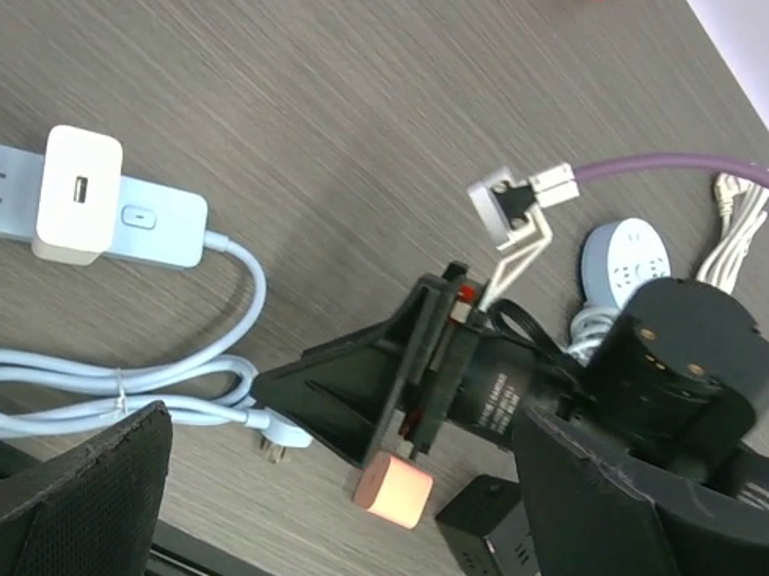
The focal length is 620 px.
1. The black adapter stays put; if you carried the light-blue power strip there, would you move it right or left across the image?
Options: right | left
right
2. Left or right: which lateral move takes the gripper away from the white plug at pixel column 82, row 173?
Options: left | right
right
3. In the image, should the light-blue power strip move up or down to reach the black adapter?
Options: up | down
down
4. Does the white plug need to move down or up in the image so that it reaches the black adapter?
Options: down | up
down
